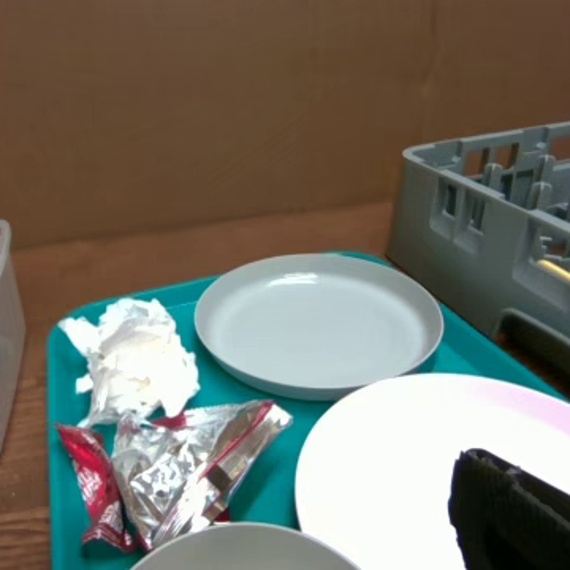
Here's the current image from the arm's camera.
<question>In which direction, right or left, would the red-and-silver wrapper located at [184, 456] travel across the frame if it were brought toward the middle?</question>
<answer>Right.</answer>
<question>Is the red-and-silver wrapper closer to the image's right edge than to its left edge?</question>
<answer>No.</answer>
